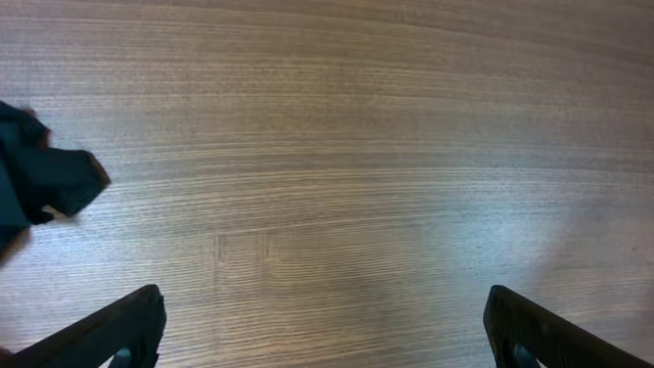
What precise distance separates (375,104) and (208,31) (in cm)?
15.2

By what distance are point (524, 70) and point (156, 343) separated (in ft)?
1.263

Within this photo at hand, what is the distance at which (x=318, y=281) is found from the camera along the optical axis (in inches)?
10.54

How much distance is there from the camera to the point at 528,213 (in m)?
0.319

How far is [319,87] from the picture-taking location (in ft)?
0.936

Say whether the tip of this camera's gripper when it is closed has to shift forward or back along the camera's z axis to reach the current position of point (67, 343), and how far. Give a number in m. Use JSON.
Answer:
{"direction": "back", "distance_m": 0.033}

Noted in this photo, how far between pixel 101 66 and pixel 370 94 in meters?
0.214

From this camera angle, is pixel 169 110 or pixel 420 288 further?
pixel 420 288

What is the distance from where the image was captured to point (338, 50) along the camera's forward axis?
0.293m

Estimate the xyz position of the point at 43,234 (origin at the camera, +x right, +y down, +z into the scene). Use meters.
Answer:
(-0.198, 0.035, 0.229)

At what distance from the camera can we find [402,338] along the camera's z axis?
278 millimetres

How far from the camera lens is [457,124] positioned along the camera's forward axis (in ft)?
1.023

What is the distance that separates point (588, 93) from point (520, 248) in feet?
0.624

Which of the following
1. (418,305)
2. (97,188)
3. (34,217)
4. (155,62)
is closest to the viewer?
(34,217)

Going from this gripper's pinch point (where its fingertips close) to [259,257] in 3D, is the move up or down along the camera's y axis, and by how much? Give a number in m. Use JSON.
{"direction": "down", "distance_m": 0.023}

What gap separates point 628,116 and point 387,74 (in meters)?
0.286

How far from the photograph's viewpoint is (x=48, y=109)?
0.779ft

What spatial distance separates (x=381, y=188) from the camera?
11.35 inches

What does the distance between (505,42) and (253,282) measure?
334 mm

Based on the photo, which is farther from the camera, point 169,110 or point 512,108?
point 512,108

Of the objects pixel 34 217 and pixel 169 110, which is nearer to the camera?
pixel 34 217

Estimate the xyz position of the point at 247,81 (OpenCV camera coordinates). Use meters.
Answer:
(-0.066, -0.085, 0.272)

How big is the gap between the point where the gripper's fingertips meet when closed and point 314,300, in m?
0.180

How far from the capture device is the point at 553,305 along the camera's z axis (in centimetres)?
31.5

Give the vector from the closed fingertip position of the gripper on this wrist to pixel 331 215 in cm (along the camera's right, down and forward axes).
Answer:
(0.4, -0.9, 18.1)

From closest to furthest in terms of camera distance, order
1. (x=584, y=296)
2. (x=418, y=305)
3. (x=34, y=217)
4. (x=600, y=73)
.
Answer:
1. (x=34, y=217)
2. (x=418, y=305)
3. (x=584, y=296)
4. (x=600, y=73)

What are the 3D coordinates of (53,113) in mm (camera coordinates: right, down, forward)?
(-199, -51, 238)
